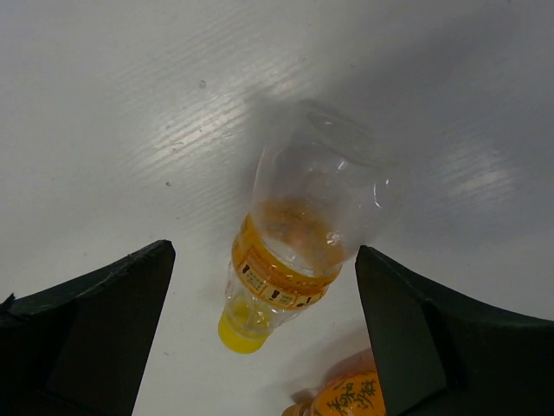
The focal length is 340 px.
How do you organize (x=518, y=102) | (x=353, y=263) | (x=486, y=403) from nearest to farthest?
1. (x=486, y=403)
2. (x=518, y=102)
3. (x=353, y=263)

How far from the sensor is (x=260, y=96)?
6.84 inches

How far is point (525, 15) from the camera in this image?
0.15 meters

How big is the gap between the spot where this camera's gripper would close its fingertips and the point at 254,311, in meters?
0.06

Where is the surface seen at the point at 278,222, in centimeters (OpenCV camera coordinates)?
(0.1, 0.5, 16.9)

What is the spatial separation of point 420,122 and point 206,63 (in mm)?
111

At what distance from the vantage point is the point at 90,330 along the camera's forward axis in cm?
8.6

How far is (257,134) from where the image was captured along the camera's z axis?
18.2 cm

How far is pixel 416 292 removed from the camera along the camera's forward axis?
9.0cm

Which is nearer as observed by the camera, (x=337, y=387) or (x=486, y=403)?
(x=486, y=403)

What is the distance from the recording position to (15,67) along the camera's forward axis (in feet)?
0.60

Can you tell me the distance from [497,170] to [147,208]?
19.8cm

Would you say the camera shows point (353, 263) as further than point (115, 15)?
Yes

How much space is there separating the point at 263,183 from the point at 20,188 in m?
0.16

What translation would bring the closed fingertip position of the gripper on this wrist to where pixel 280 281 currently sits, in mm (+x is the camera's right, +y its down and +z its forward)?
(7, 15, 4)

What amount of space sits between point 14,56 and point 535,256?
12.13 inches

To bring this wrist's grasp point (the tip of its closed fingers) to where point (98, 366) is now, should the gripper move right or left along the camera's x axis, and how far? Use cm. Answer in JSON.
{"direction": "left", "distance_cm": 4.2}

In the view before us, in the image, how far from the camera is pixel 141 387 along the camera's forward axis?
278 millimetres

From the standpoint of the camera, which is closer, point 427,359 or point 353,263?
point 427,359

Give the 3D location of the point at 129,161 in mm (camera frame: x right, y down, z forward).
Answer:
(-86, -29, 197)

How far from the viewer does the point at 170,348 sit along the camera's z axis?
256mm

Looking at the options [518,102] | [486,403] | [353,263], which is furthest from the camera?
[353,263]

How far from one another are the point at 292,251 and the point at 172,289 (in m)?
0.11

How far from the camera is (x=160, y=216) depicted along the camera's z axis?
0.21m

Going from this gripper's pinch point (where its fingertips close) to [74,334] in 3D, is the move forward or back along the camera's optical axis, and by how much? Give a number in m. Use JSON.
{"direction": "back", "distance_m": 0.071}

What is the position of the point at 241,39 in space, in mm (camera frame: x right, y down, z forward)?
(-17, -83, 164)

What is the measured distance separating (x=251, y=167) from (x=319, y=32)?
0.08 metres
